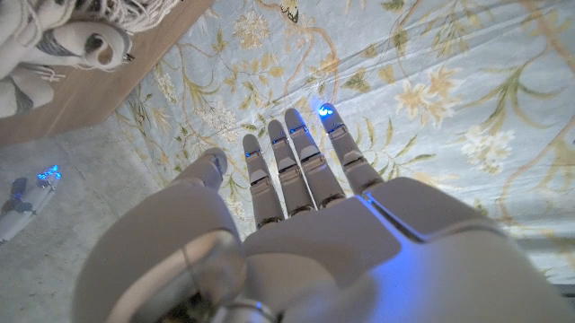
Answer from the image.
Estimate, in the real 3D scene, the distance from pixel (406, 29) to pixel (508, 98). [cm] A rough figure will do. 21
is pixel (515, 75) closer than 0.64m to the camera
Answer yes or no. Yes.
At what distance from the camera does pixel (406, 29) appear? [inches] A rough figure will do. 14
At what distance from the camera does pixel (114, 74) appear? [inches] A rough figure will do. 21
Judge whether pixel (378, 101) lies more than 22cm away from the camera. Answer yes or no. Yes.
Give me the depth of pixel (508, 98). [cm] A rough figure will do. 35
